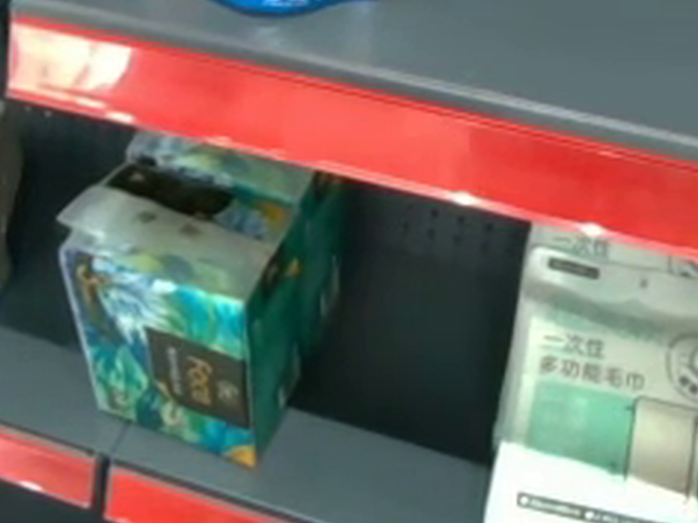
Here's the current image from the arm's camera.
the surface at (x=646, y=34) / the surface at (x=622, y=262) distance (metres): 0.32
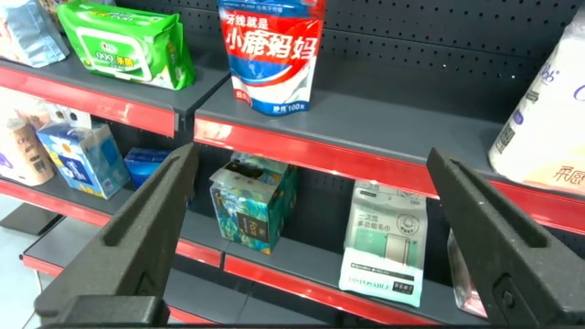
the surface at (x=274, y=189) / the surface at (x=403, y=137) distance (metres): 0.27
